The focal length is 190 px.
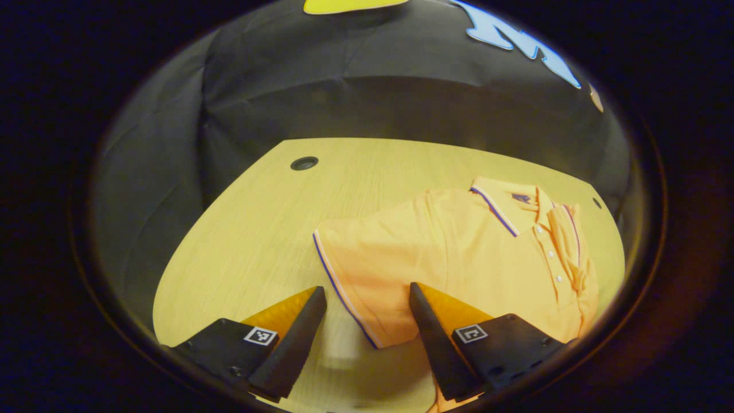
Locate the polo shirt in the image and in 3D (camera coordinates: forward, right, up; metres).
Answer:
(487, 257), at (0.166, 0.135, -0.060)

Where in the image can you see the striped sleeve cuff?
[343,294]

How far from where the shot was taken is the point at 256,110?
406 millimetres

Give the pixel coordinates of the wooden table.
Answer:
(258, 218)

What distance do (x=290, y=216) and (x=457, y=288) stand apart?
0.221m

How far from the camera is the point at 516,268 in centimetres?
14.1

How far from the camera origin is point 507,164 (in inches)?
13.58

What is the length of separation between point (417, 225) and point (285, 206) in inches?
7.22

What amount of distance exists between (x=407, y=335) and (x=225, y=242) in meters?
0.248

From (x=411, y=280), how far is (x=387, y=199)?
5.33 inches

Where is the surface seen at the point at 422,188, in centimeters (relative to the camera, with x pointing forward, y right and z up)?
(27.4, 8.8, 3.9)

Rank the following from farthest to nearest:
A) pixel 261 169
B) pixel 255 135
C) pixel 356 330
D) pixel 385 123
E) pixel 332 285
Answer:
pixel 255 135
pixel 385 123
pixel 261 169
pixel 332 285
pixel 356 330

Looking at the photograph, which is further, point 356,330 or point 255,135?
point 255,135

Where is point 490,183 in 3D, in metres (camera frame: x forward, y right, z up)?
(0.268, 0.219, 0.053)

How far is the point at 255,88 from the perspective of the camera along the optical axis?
34.6 cm

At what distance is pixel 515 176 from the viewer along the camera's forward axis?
0.307m

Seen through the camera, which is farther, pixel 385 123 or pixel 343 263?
pixel 385 123

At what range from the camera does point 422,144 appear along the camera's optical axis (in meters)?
0.408

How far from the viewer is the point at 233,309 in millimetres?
122

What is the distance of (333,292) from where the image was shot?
0.153 metres
